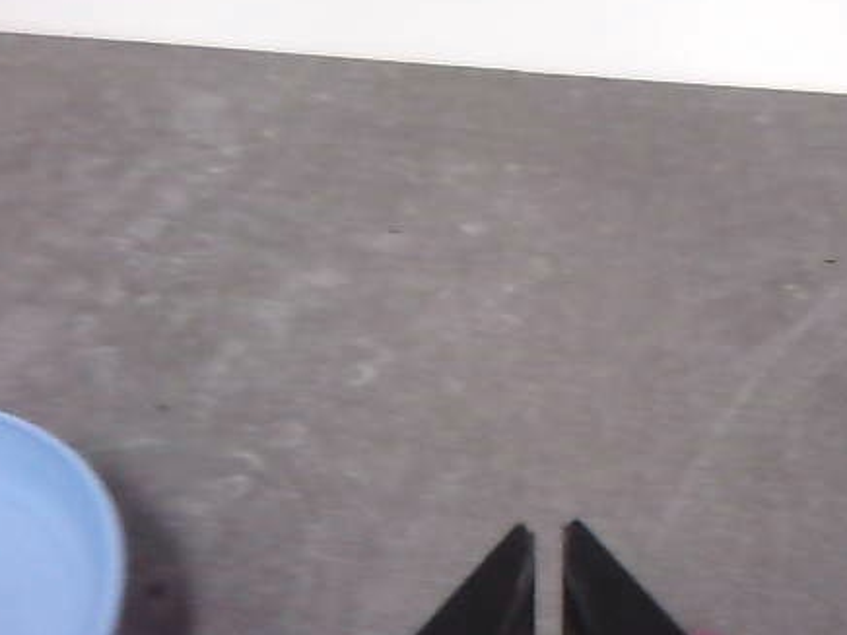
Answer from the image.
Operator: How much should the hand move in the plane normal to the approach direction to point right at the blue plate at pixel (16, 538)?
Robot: 159 millimetres to the left and 78 millimetres down
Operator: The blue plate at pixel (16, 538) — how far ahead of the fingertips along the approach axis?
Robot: approximately 121 millimetres
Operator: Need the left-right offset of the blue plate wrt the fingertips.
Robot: 159 millimetres to the left
